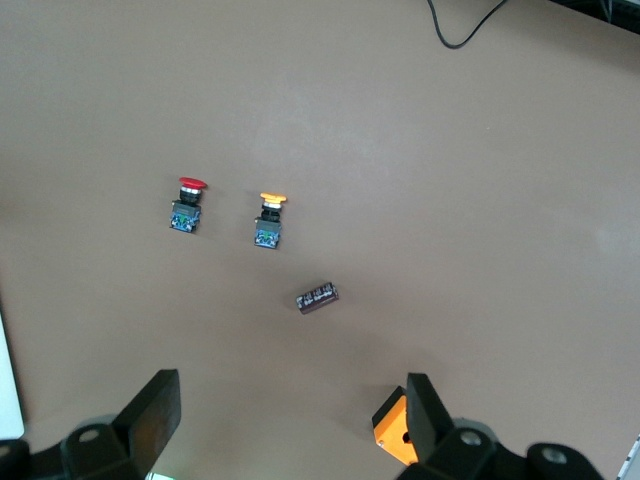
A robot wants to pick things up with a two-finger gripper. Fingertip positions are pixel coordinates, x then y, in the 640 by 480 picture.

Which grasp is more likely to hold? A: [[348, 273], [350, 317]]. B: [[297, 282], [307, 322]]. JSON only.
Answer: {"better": "B", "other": "misses"}

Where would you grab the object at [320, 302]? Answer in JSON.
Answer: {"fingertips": [[310, 283], [324, 309]]}

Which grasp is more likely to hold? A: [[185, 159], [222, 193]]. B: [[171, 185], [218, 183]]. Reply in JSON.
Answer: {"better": "B", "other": "slips"}

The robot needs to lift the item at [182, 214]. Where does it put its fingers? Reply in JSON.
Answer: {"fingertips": [[174, 196], [207, 206]]}

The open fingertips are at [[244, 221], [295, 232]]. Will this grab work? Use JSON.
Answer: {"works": true}

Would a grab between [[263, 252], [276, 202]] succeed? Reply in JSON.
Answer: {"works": false, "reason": "finger_hits_object"}

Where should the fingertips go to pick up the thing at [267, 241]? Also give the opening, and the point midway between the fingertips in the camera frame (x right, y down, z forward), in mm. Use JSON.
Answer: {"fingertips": [[253, 217], [288, 223]], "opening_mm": 56, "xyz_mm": [-79, -33, 598]}

